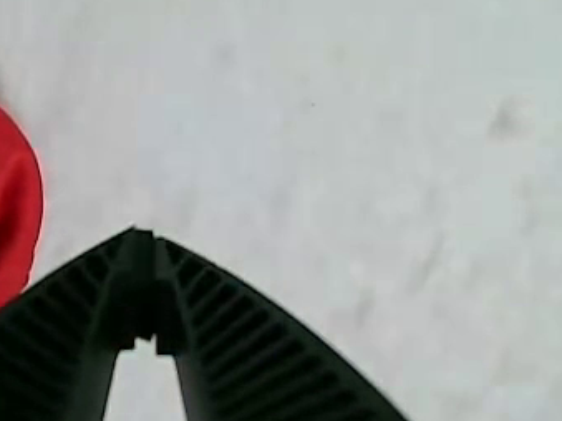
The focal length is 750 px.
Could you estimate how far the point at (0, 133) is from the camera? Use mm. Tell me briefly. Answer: About 183mm.
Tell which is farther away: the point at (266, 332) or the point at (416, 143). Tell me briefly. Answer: The point at (416, 143), by depth.
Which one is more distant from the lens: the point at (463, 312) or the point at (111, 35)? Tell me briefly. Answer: Looks like the point at (463, 312).
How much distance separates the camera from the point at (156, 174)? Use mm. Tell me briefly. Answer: Roughly 210mm.
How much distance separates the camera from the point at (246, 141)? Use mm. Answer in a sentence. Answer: The camera is 211mm from the point at (246, 141).
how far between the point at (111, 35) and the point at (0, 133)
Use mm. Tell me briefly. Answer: Roughly 40mm in a straight line.
